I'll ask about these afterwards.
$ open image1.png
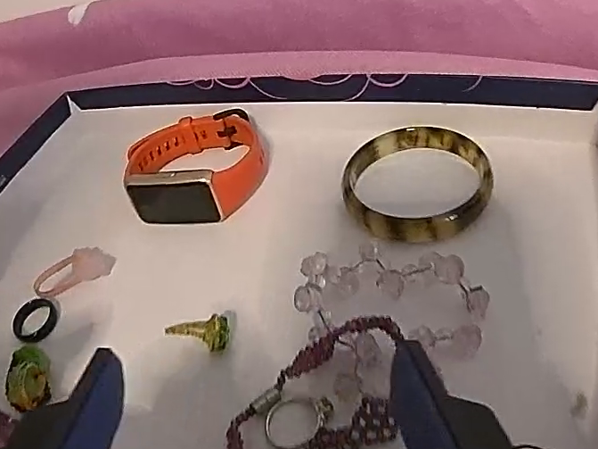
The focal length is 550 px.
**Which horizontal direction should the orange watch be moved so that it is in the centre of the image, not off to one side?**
right

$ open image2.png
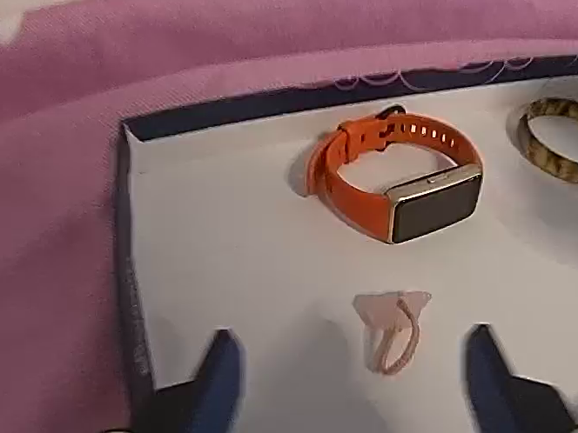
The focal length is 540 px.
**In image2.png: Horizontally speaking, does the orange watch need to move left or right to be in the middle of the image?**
left

